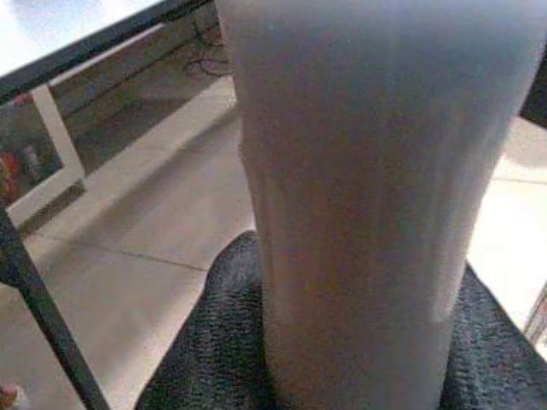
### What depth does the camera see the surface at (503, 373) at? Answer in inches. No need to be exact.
roughly 2in

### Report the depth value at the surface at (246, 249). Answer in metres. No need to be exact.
roughly 0.08m

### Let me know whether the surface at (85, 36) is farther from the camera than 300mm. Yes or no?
yes

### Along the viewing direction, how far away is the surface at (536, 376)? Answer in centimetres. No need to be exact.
roughly 6cm

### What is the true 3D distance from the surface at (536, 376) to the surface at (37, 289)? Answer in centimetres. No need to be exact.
roughly 67cm

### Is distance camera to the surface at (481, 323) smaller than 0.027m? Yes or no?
no

